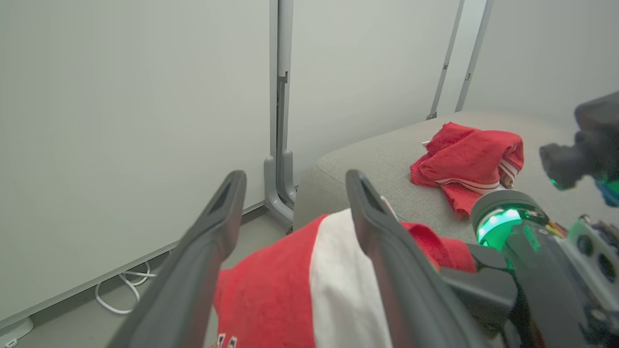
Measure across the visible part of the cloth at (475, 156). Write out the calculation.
Real size ≈ 13.4 cm
Endpoints: (445, 195), (496, 131)
Apparent size = √((496 − 445)² + (195 − 131)²) = 82 px
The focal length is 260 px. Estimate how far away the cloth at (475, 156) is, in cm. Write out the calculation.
Distance from the camera = focal length × real size / apparent size = 260 × 13.4 / 82 = 42.5 cm
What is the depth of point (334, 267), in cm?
11.6
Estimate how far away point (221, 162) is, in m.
0.735
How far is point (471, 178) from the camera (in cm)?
43.7
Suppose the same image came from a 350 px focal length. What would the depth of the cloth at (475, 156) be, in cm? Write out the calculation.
Distance from the camera = focal length × real size / apparent size = 350 × 13.4 / 82 = 57.2 cm
